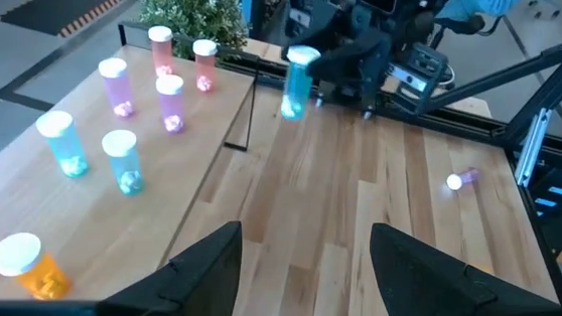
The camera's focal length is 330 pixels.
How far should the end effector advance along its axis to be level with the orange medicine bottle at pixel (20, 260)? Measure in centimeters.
About 7.4 cm
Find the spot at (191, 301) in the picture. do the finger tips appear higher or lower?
Higher
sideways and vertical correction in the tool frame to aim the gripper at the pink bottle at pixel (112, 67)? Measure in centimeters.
19.0 cm left, then 5.2 cm up
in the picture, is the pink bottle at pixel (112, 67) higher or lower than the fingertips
Higher
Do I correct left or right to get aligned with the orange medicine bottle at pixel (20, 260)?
Left
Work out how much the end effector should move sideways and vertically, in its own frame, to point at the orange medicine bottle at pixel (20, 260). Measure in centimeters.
17.3 cm left, then 5.8 cm down
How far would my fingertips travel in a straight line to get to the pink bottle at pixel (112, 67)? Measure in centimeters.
About 32.9 cm
